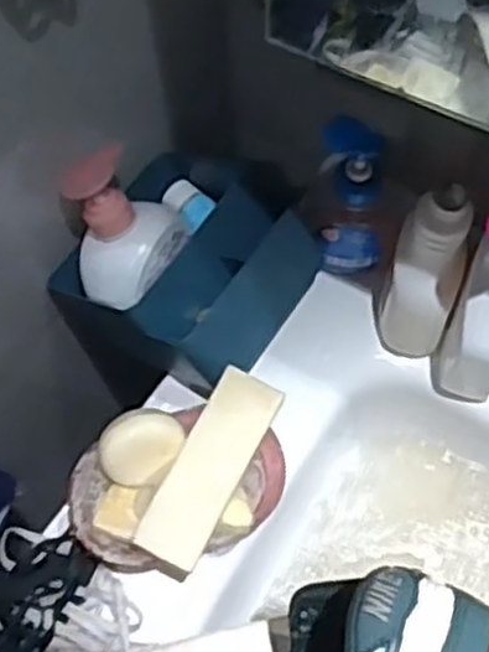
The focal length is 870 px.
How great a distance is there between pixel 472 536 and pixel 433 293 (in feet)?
0.757

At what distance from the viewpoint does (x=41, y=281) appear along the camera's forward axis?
0.724 m

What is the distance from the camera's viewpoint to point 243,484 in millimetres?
642

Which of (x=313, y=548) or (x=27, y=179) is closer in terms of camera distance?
(x=27, y=179)

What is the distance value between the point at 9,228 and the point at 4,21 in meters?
0.176

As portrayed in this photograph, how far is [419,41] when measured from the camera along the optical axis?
844 millimetres

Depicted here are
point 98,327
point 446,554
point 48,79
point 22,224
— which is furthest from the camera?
point 98,327

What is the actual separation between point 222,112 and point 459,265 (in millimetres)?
287

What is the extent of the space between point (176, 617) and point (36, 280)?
0.933 feet

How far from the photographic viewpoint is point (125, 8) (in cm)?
60.5

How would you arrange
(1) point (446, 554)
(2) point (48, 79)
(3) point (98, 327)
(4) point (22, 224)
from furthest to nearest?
(3) point (98, 327)
(1) point (446, 554)
(4) point (22, 224)
(2) point (48, 79)

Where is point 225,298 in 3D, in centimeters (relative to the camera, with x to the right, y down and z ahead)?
(-1.3, -2.2, 65.3)

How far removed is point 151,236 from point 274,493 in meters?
0.217

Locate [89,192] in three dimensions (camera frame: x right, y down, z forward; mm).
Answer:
(-114, -99, 645)

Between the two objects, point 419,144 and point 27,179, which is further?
point 419,144

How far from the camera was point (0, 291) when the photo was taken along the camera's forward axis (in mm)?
681

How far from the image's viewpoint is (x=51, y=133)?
62.2 cm

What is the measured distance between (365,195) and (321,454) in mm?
221

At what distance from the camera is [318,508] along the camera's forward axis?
76.0 centimetres

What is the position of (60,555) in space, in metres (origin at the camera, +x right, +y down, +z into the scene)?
(-0.136, 0.170, 0.668)

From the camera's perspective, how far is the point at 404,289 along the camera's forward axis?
2.180ft

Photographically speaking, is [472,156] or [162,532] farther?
[472,156]

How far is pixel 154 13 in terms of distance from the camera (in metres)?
0.635
